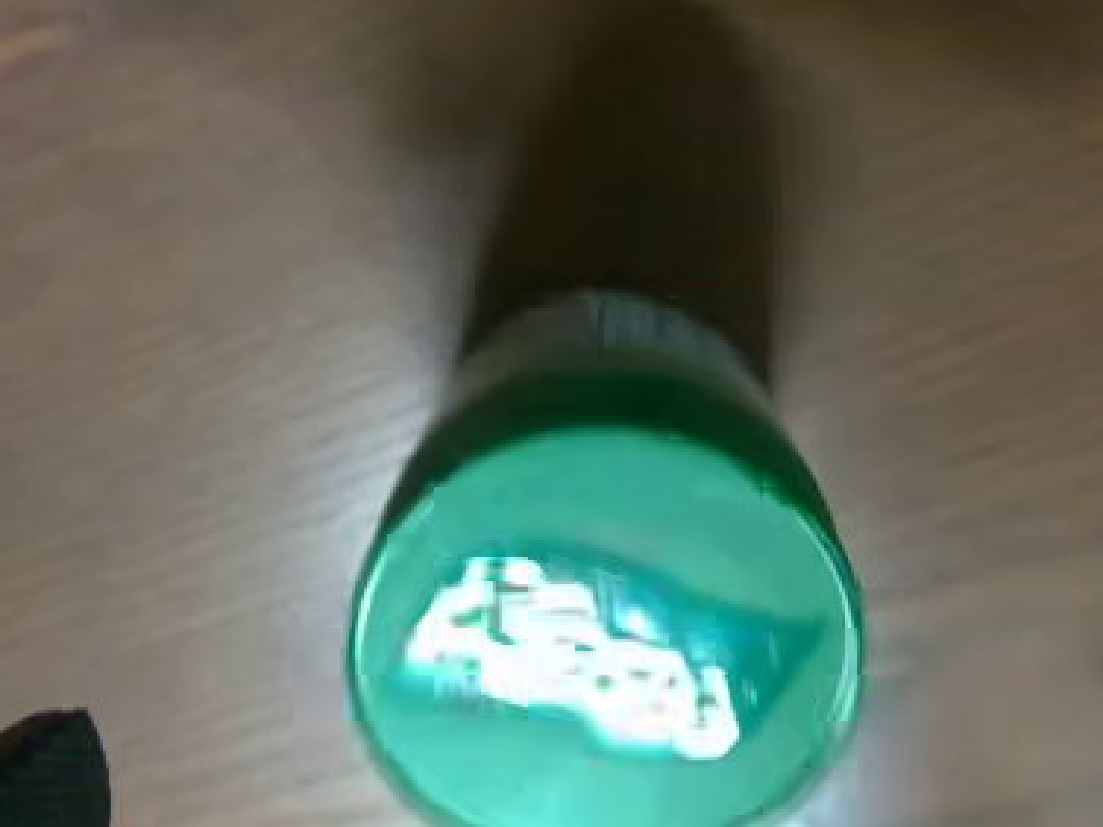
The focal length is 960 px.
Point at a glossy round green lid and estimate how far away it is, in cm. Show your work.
Location: (605, 631)
Edges: (350, 648), (860, 648)
Size in the image = 860 − 350 = 510 px
True size ≈ 6.4 cm
Distance from the camera = focal length × true size ÷ size in the image = 960 × 6.4 ÷ 510 = 12.0 cm
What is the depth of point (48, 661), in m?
0.211
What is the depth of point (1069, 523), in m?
0.210
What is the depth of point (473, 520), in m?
0.113
